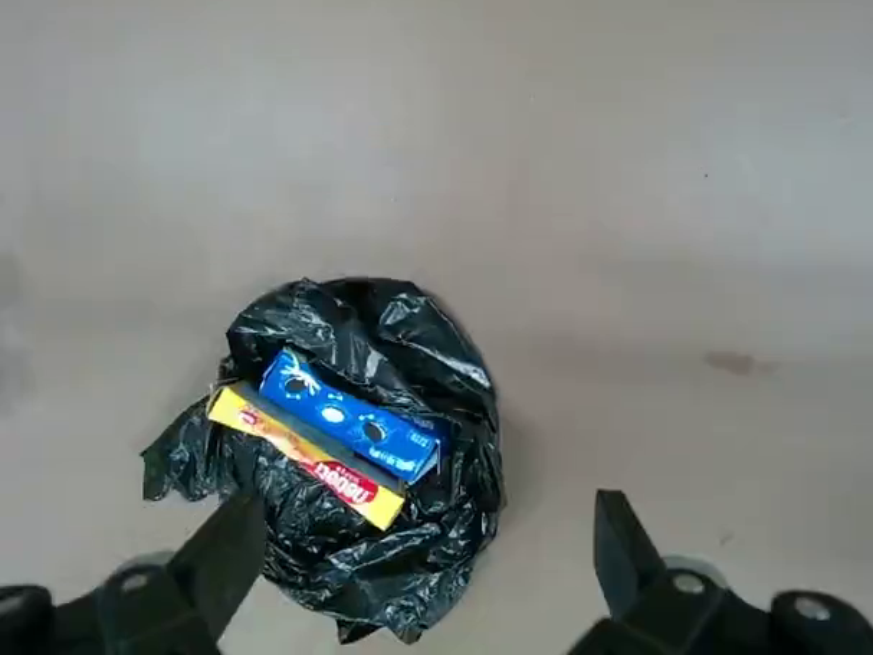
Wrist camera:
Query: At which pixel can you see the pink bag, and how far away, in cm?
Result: not in this picture
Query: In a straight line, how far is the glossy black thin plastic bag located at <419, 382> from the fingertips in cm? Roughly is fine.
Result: 37 cm
